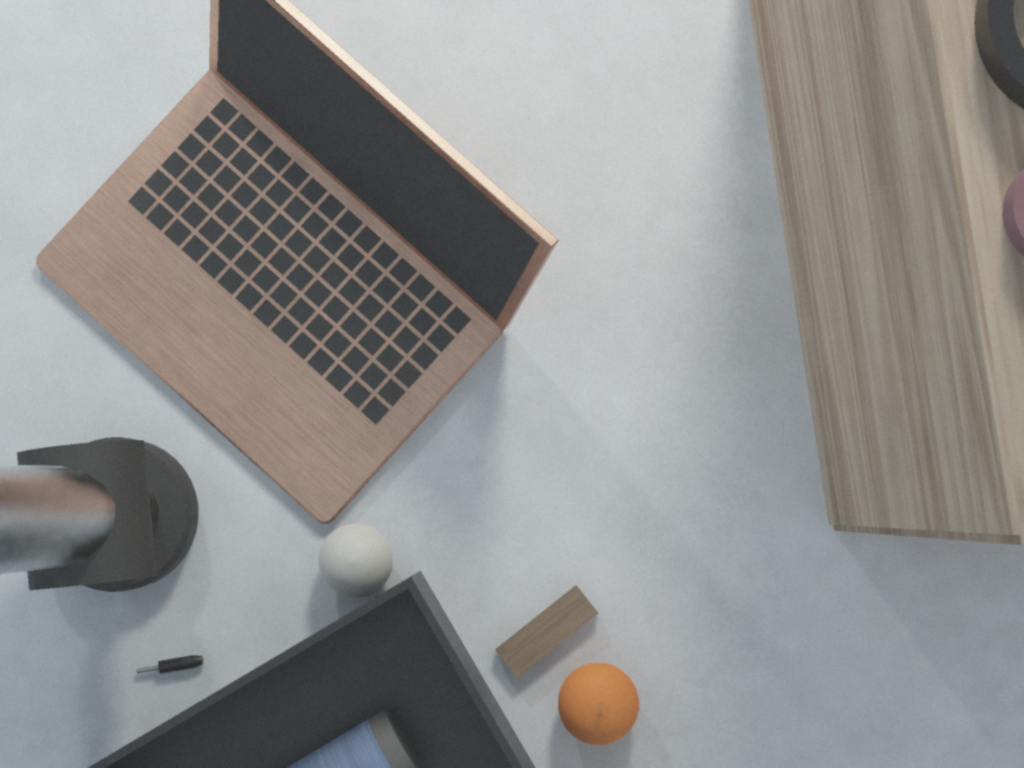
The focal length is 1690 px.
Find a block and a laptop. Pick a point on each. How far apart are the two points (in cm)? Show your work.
Block: at (546, 631), depth ≈ 130.2 cm
Laptop: at (300, 256), depth ≈ 132.6 cm
Gap in the image plane ≈ 34.8 cm
Depth gap = 132.6 - 130.2 = 2.4 cm
Total distance = sqrt(gap in the image plane^2 + depth gap^2) = sqrt(34.8^2 + 2.4^2) = 34.9 cm
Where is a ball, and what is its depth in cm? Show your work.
Position in the image: (355, 560)
Opposite edges: (319, 560), (392, 560)
Apparent span = 392 - 319 = 73 px
Actual span ≈ 5.5 cm
Depth = focal length * actual span / apparent span = 1690 * 5.5 / 73 = 127.3 cm
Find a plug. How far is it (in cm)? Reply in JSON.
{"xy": [174, 664], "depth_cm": 130.4}
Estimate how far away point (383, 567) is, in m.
1.275
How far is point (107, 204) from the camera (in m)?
1.329
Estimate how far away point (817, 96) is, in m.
1.143
